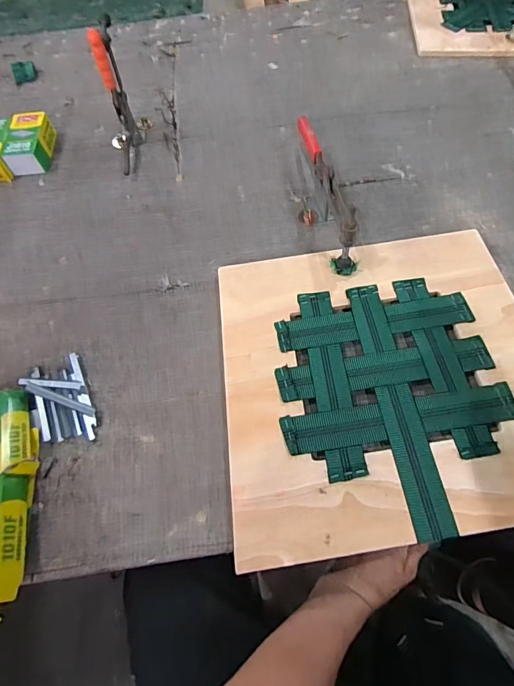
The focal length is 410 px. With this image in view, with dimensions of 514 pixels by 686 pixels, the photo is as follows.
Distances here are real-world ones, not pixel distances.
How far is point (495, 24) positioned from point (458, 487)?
101.3cm

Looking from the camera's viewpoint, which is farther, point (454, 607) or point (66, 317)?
point (454, 607)

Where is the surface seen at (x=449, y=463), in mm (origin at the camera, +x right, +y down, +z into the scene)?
(227, 140, 494)

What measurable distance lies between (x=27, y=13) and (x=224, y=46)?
1819 mm

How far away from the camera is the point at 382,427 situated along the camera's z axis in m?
0.520

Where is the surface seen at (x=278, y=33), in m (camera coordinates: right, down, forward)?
(0.052, -0.755, 0.921)

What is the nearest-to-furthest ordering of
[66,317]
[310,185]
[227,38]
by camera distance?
[66,317] → [310,185] → [227,38]

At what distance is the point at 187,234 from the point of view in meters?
0.688

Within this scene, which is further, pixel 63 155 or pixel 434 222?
pixel 63 155

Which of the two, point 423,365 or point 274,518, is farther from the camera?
point 423,365

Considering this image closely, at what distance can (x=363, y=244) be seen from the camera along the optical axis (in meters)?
0.644

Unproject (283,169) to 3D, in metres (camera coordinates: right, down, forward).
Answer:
(0.051, -0.325, 0.734)

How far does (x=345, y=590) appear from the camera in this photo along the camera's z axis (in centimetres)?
50.4

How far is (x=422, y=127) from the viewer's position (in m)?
0.758

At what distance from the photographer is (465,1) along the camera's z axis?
902 millimetres

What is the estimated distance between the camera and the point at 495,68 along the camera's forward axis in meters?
0.809

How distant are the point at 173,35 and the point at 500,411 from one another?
3.524ft

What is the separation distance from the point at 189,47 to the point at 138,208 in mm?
512

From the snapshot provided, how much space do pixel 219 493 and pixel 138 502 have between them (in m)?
0.100

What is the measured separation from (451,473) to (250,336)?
298 millimetres

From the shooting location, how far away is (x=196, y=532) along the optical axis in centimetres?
50.3

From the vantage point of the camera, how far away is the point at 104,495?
529 millimetres

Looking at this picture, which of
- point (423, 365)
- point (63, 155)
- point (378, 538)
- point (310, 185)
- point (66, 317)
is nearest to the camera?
point (378, 538)
